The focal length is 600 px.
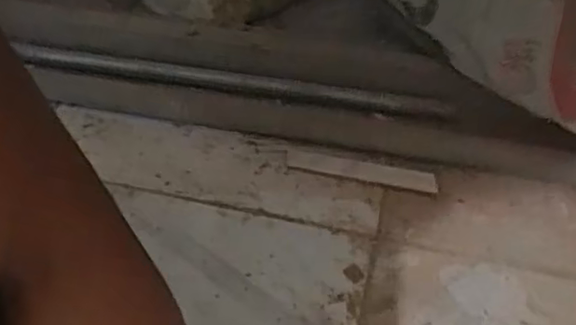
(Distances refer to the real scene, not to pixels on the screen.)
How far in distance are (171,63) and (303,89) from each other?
0.17 m

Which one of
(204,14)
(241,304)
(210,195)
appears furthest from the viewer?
(204,14)

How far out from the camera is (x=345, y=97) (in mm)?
688

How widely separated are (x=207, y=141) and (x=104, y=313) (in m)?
0.43

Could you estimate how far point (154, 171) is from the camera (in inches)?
25.46

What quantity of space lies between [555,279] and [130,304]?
438 mm

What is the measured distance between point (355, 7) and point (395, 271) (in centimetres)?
33.2

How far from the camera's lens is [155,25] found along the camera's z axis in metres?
0.73

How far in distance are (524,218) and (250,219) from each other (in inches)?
10.69

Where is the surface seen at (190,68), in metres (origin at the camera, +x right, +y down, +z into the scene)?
(-0.117, -0.112, 0.721)

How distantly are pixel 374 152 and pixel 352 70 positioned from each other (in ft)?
0.36

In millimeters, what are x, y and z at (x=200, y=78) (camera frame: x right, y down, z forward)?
(-104, -100, 721)

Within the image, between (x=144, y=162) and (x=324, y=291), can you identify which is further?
(x=144, y=162)

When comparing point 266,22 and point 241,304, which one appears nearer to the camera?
point 241,304

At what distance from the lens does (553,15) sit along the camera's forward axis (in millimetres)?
477

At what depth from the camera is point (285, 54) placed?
2.317ft

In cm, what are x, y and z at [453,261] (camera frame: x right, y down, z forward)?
(15.8, 9.5, 57.4)

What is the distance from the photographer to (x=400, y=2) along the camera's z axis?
65.3cm

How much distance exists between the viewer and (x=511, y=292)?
551 mm

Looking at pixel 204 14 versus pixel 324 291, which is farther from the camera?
pixel 204 14

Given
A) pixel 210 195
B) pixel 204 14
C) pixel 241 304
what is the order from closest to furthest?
pixel 241 304 < pixel 210 195 < pixel 204 14

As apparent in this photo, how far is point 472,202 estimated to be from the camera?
60.8 centimetres

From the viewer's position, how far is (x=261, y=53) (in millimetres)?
709
